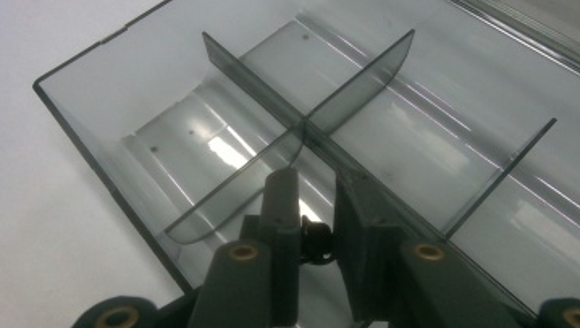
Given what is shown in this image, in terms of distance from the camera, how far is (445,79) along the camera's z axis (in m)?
0.158

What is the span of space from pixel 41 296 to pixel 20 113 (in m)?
0.090

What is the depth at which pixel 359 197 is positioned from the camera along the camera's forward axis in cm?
8.5

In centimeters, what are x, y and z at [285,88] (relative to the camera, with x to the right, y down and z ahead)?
(-0.2, -3.4, 16.1)

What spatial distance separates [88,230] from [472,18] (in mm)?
199

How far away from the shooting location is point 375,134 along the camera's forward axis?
147mm

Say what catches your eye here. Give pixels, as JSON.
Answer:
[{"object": "smoky clear-plastic divided box", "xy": [105, 107]}]

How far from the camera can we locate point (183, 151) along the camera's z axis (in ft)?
0.491

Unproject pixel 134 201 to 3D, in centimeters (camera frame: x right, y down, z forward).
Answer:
(-6.3, 1.5, 14.1)

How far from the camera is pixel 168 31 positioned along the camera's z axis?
0.599ft

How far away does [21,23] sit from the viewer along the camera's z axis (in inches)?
7.58

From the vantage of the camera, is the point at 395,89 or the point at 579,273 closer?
the point at 579,273

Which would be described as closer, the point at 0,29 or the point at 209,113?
the point at 209,113

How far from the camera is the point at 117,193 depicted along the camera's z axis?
14.1cm

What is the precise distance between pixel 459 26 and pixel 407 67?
0.122 feet

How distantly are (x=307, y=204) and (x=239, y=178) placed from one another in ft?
0.093

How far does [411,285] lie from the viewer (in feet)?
0.202

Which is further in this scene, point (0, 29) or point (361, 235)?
point (0, 29)
